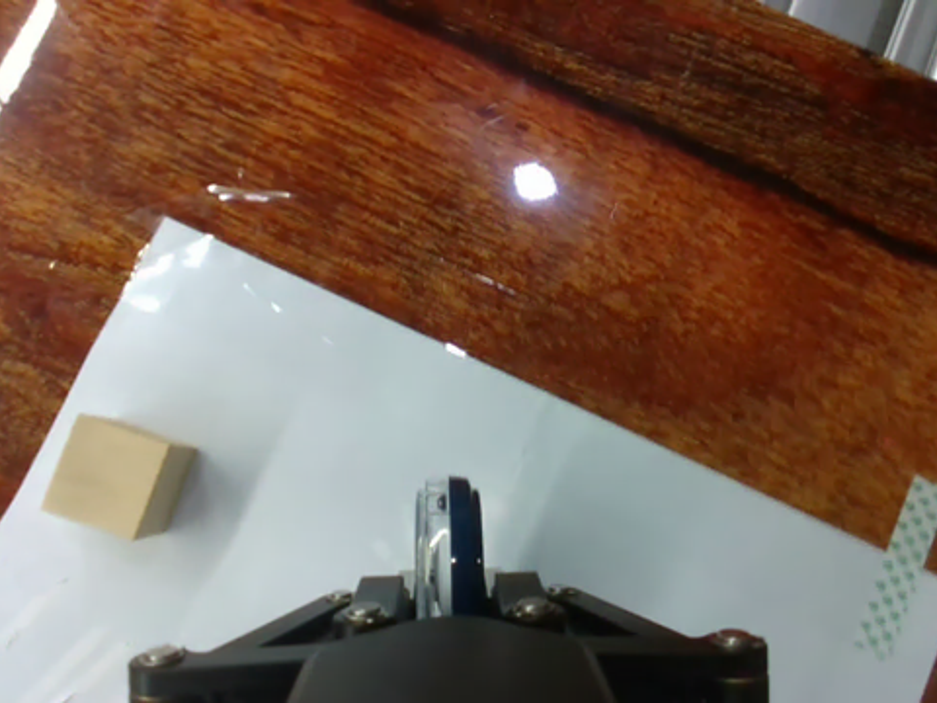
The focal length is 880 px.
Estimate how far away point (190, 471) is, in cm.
29.8
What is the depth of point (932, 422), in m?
0.303
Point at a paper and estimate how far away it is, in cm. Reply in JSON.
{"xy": [334, 409], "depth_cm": 30.1}
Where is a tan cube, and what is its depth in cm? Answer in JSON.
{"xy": [122, 469], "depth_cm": 26.8}
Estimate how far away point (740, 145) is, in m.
0.316
